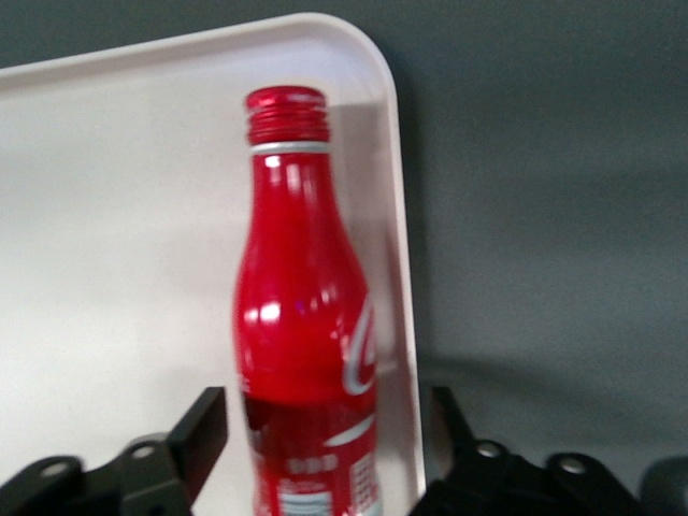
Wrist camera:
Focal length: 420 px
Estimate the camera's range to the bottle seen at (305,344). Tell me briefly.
It's about 13.0 centimetres away.
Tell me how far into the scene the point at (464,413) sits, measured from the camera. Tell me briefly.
Looks like 17.4 centimetres.
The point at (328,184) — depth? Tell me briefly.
Somewhere near 14.0 centimetres.
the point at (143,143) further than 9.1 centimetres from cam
Yes
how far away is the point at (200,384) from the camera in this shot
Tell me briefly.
It's roughly 19.4 centimetres from the lens.
